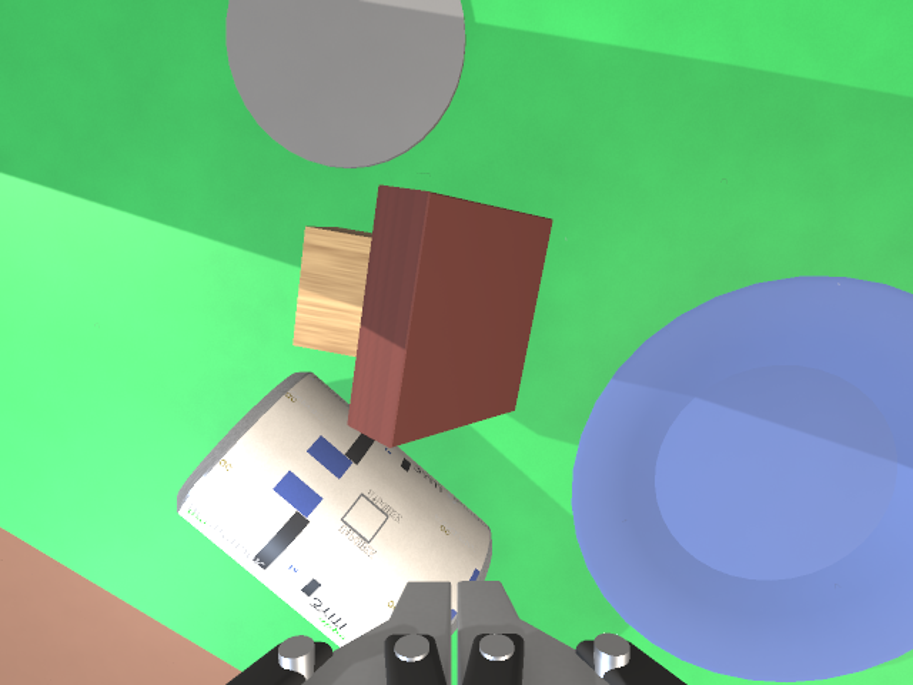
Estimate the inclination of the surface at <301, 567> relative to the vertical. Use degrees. About 88°
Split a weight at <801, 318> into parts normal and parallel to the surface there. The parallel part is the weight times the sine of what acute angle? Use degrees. About 26°
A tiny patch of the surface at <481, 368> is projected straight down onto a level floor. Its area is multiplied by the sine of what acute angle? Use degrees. About 34°
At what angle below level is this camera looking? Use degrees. About 77°
